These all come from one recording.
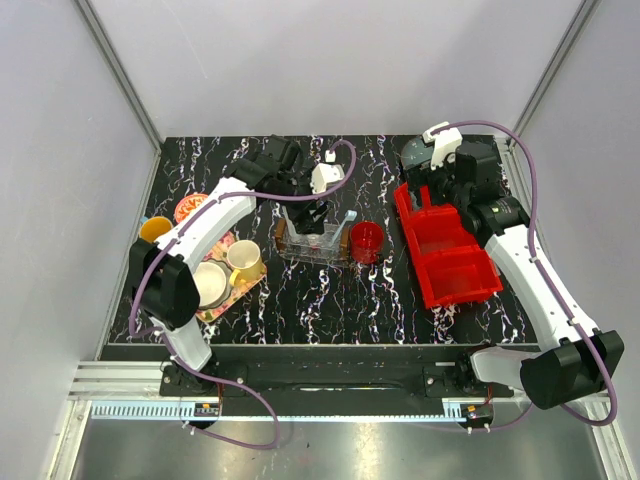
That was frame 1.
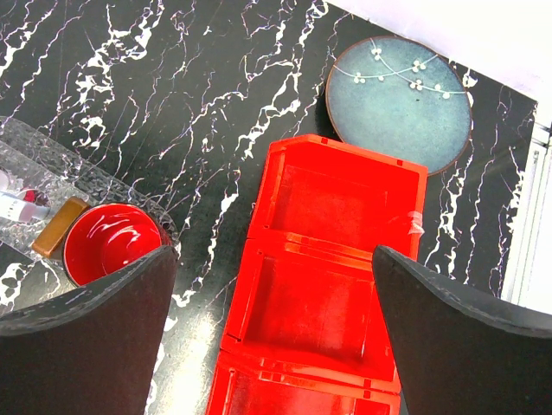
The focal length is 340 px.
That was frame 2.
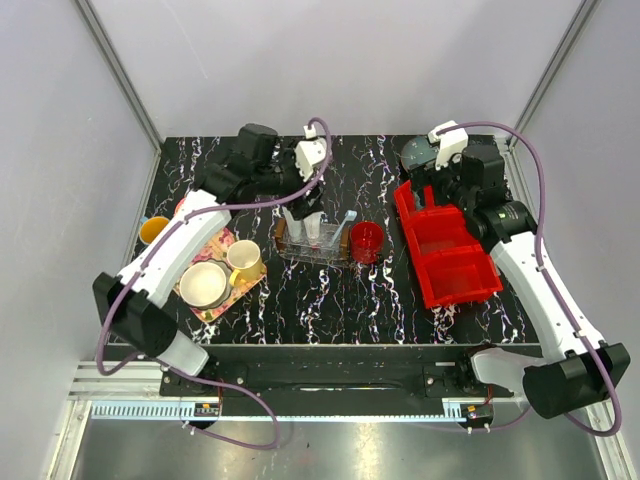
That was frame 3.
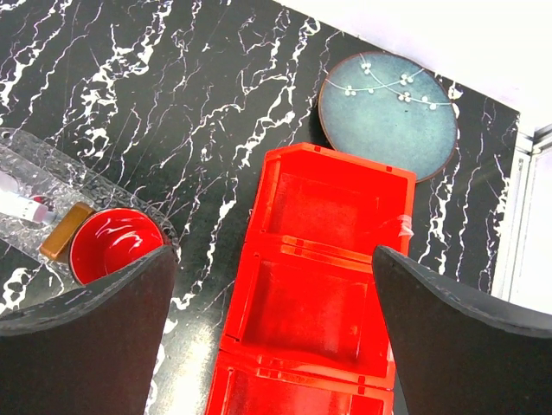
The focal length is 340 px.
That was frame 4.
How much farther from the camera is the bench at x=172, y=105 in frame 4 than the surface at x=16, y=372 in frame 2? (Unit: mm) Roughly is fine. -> 408
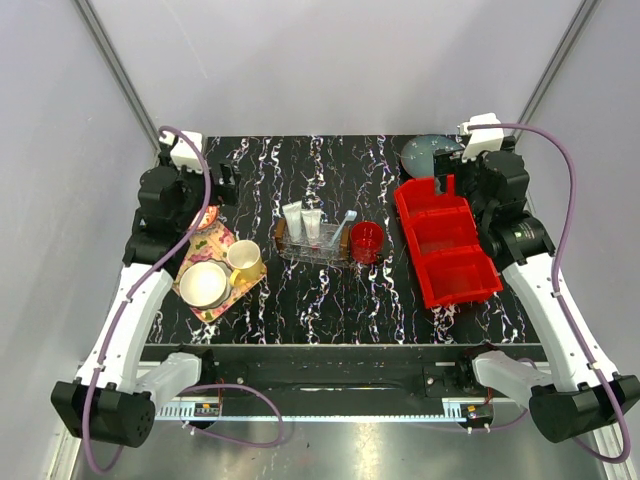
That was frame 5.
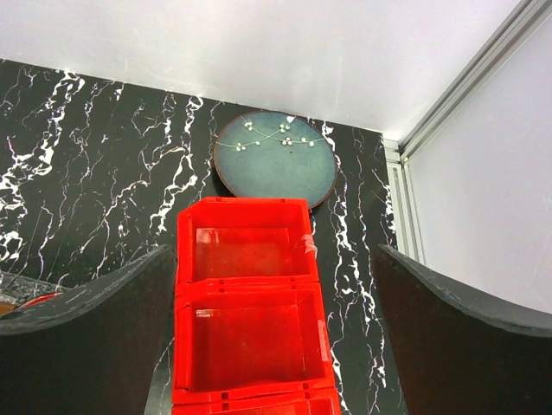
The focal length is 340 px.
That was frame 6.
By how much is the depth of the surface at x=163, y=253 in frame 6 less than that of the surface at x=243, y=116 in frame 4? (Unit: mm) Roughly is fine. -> 344
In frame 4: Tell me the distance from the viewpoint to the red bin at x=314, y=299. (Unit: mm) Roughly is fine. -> 424
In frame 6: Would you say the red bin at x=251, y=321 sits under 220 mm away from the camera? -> no
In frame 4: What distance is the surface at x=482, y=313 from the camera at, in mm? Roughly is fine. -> 75
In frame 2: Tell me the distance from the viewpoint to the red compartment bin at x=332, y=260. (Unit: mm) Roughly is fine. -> 342
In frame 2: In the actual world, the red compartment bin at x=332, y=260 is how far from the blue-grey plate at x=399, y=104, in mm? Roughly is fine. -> 271
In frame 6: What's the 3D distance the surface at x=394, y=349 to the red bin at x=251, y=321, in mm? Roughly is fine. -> 365
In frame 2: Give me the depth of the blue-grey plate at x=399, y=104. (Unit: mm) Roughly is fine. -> 481
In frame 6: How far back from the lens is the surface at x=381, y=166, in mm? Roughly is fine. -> 655
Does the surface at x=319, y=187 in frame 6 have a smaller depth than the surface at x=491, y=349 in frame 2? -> no
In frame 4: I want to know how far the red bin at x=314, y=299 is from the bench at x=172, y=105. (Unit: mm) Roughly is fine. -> 321
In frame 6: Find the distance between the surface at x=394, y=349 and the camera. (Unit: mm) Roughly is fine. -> 123
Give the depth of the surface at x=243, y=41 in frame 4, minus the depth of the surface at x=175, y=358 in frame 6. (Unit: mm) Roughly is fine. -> 115
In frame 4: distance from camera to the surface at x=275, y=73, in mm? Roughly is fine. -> 505
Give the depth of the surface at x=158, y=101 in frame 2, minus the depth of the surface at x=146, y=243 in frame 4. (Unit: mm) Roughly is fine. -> 80
